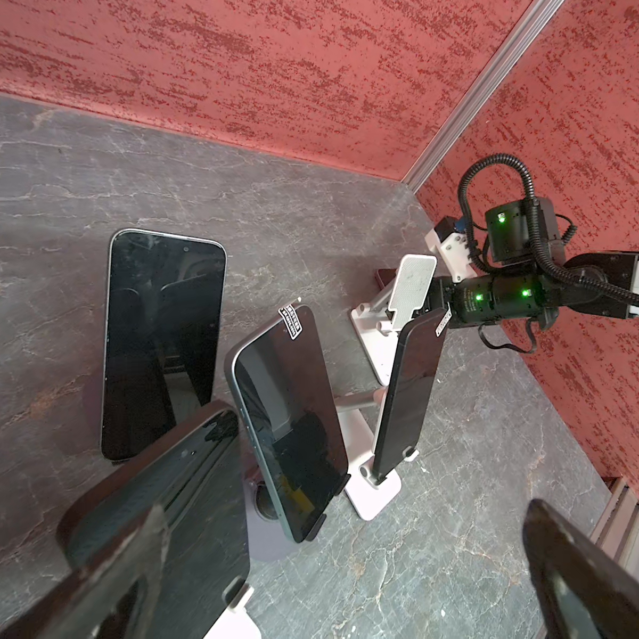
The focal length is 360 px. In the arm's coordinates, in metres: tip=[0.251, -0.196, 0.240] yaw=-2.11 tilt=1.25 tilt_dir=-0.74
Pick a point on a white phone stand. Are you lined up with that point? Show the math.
White phone stand: pixel (361, 500)
Where the gripper would land if lowered straight down: (199, 596)
Gap right in the image ~ 0.156 m
Gap up in the image ~ 0.088 m
Image right, in the arm's axes = (cos(yaw), sin(yaw)) = (cos(-2.11), sin(-2.11)) = (-0.513, -0.858)
Image up, in the arm's axes = (-sin(yaw), cos(yaw)) = (0.858, -0.513)
Move = gap right * image right + gap up * image up = 0.156 * (-0.513, -0.858) + 0.088 * (0.858, -0.513) = (-0.005, -0.179) m
New position = tip + move = (0.251, -0.196) + (-0.005, -0.179) = (0.246, -0.375) m
Length of the move = sqrt((-0.005)**2 + (-0.179)**2) = 0.179 m
Lined up (within 0.02 m)? 0.179 >= 0.02, so no
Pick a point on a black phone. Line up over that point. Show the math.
Black phone: pixel (422, 336)
Where the gripper would land if lowered straight down: (199, 596)
Gap right in the image ~ 0.116 m
Gap up in the image ~ 0.156 m
Image right, in the arm's axes = (cos(yaw), sin(yaw)) = (cos(-2.11), sin(-2.11)) = (-0.513, -0.858)
Image up, in the arm's axes = (-sin(yaw), cos(yaw)) = (0.858, -0.513)
Move = gap right * image right + gap up * image up = 0.116 * (-0.513, -0.858) + 0.156 * (0.858, -0.513) = (0.074, -0.180) m
New position = tip + move = (0.251, -0.196) + (0.074, -0.180) = (0.325, -0.376) m
Length of the move = sqrt(0.074**2 + (-0.180)**2) = 0.195 m
Lined up to begin with (within 0.02 m)? 0.195 >= 0.02, so no
